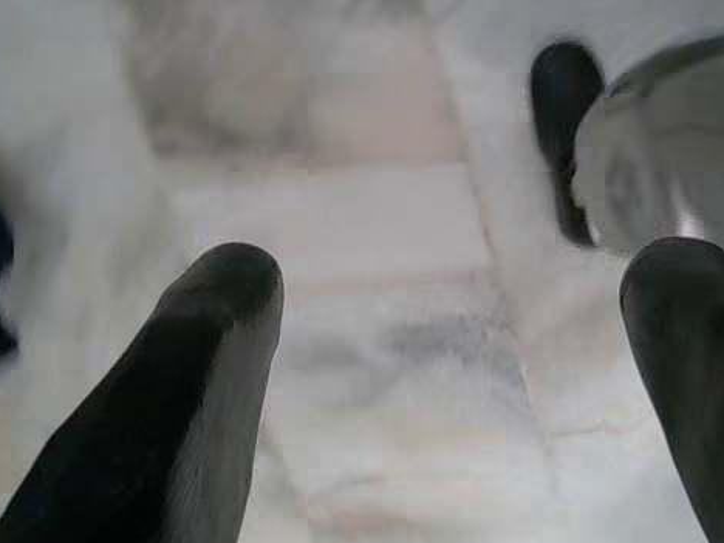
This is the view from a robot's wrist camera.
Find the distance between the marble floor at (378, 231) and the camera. ~612 mm
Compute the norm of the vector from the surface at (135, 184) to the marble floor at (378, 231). ~254 mm
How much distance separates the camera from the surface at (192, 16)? ~592 mm
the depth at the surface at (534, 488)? ~658 mm
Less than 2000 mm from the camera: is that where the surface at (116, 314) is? yes
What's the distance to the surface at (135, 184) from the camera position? ~648 mm
